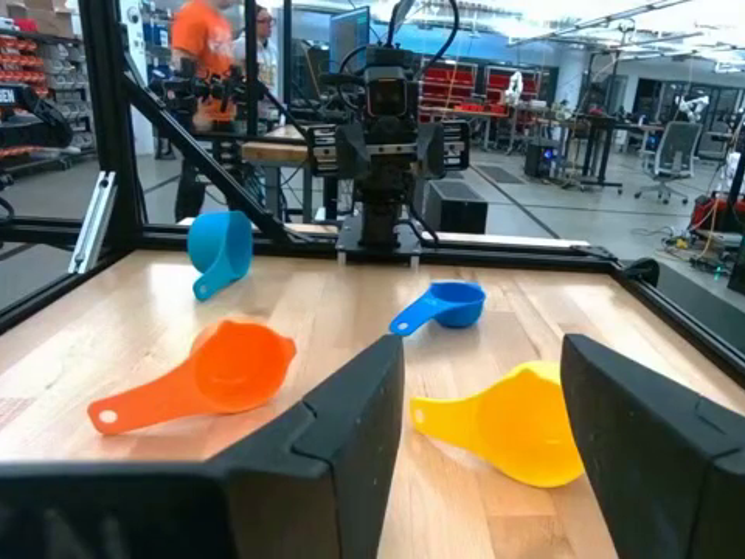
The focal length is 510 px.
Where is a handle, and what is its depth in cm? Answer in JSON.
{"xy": [429, 305], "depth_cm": 54.4}
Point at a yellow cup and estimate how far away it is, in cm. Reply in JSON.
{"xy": [505, 424], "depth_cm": 35.1}
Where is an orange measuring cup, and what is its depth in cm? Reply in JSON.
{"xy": [228, 378], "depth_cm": 39.3}
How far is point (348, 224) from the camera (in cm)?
83.8
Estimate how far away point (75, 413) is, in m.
0.380
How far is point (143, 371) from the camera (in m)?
0.439
